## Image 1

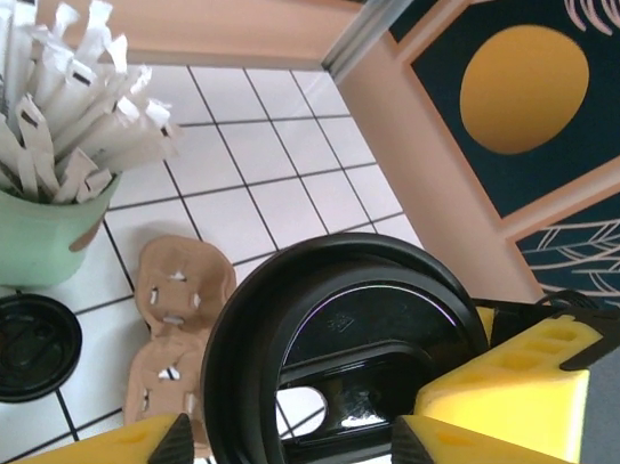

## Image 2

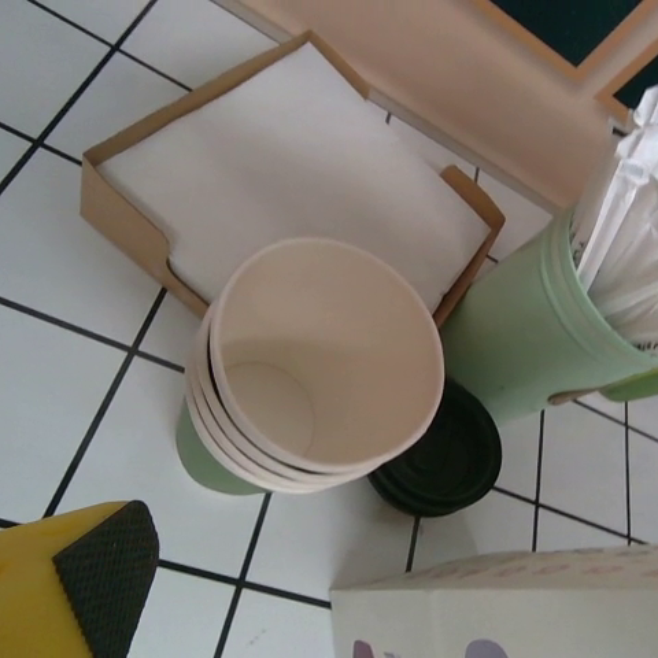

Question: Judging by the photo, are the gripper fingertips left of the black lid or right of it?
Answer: Left.

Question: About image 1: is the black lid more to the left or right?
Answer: Left.

